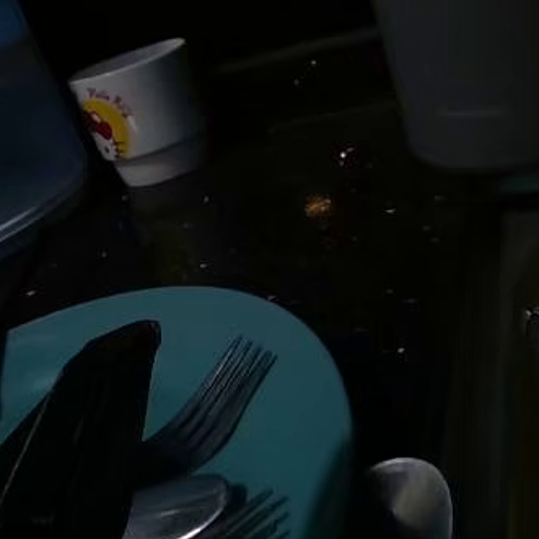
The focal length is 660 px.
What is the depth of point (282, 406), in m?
0.181
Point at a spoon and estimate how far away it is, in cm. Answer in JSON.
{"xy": [170, 513], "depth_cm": 16.3}
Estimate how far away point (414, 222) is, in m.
0.301
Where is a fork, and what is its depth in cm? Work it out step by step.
Pixel: (202, 425)
Endpoints: (146, 486), (266, 350)
Apparent span = √((266 - 146)² + (486 - 350)²) = 181 px
Actual span ≈ 5.2 cm
Depth = focal length × actual span / apparent span = 660 × 5.2 / 181 = 19.0 cm
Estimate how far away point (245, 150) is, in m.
0.465
